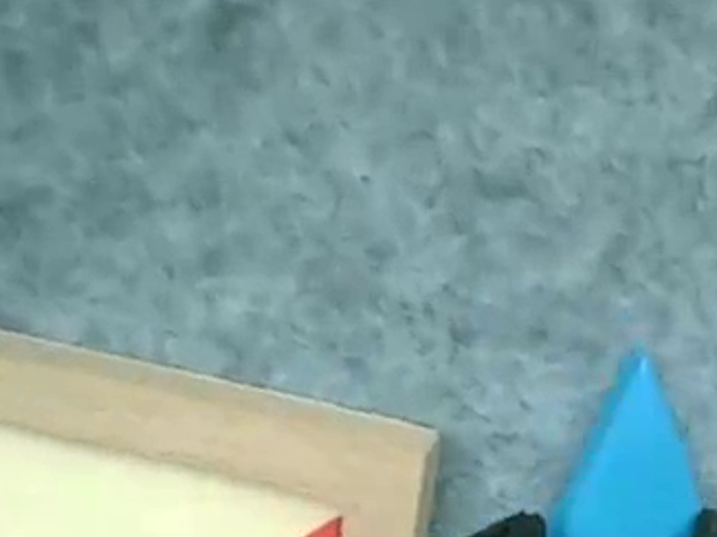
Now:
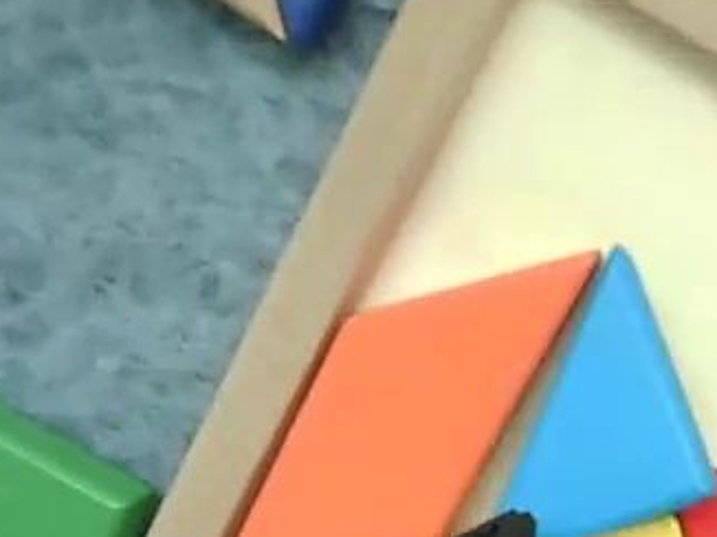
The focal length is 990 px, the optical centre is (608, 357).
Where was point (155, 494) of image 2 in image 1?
out of view
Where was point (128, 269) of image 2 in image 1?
out of view
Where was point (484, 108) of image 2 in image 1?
out of view
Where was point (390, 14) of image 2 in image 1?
out of view
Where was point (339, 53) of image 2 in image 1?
out of view
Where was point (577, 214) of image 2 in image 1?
out of view
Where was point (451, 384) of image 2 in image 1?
out of view
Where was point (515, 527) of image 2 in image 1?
on the gripper
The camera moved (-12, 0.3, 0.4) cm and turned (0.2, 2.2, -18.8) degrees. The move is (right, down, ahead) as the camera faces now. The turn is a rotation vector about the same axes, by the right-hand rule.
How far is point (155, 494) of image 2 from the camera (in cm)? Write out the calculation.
In image 1: out of view, so can't triangulate
Depth ~ 14.9 cm
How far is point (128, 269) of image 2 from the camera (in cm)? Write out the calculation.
In image 1: out of view, so can't triangulate
Depth ~ 14.4 cm
